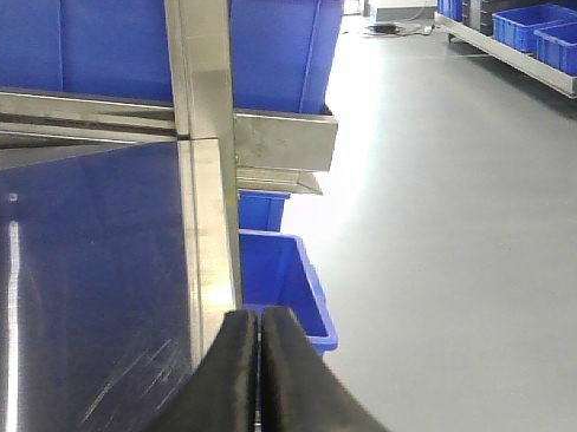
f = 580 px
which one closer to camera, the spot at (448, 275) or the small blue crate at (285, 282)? small blue crate at (285, 282)
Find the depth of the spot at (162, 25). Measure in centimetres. 65.9
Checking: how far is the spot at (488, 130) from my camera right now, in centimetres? 288.4
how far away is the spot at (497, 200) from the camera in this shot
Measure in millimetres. 2232
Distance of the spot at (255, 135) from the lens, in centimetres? 70.0
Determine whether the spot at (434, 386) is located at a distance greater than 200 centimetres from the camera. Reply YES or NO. NO
